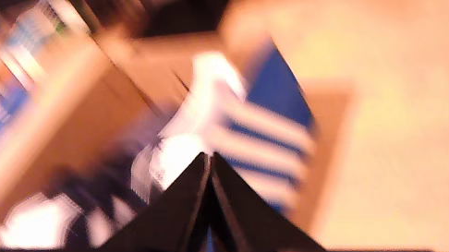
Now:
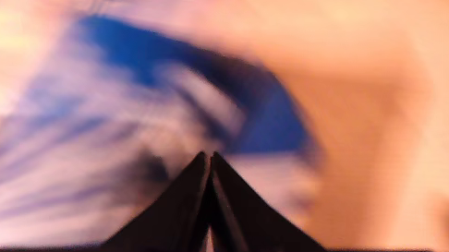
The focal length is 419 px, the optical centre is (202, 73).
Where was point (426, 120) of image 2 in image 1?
[367, 63]
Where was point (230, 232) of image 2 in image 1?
on the gripper
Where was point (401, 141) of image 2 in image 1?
[351, 80]
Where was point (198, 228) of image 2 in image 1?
on the gripper
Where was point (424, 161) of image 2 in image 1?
[370, 88]
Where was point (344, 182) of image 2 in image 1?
[314, 118]
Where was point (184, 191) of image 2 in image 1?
on the gripper
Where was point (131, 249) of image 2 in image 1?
on the gripper
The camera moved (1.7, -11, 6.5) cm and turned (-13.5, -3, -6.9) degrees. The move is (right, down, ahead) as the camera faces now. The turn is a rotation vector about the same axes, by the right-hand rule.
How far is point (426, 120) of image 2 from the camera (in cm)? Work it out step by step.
Match in image 1: (367, 63)
Lens distortion: small
Without the rotation = (367, 63) rotated by (13.5, 3, 6.9) degrees = (404, -17)
Disparity in y = -17 - 120 = -137 px
Pixels from centre = -17 - 73 = -90 px
Depth = (focal length * move down - pixels from centre * move ahead) / disparity = (419 * (-11) - (-90) * 6.5) / (-137) = (-4609 - (-585)) / (-137) = -4024 / (-137) = 29.4 cm
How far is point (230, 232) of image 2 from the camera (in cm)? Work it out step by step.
Match in image 1: it moves with the camera, so can't triangulate
Depth ≈ 8.7 cm
